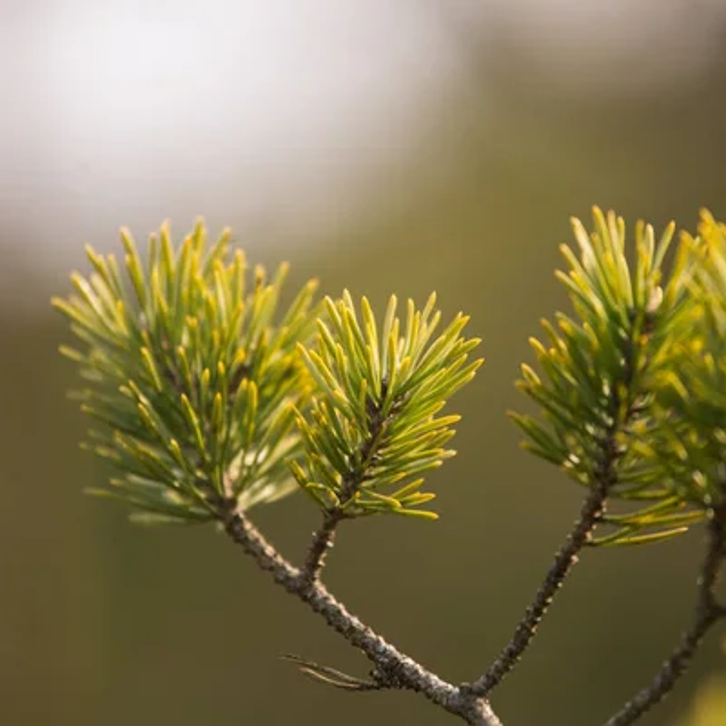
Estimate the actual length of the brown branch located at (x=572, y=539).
10.4 cm, roughly.
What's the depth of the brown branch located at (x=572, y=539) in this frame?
Around 36.3 cm.
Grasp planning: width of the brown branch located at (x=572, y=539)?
Approximately 0.4 cm.
